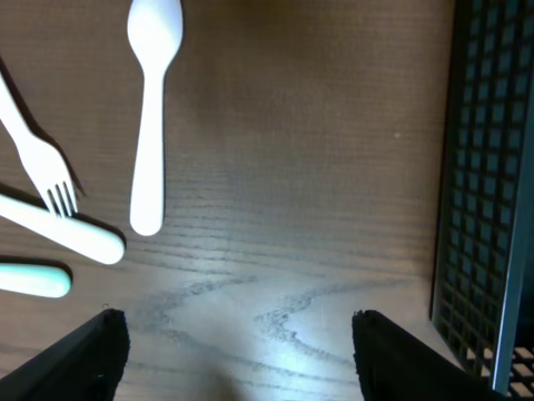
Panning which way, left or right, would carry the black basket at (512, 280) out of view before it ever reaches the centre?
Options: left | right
left
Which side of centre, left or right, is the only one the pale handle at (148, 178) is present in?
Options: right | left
left
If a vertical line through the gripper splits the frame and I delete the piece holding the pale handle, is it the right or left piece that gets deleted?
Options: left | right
left
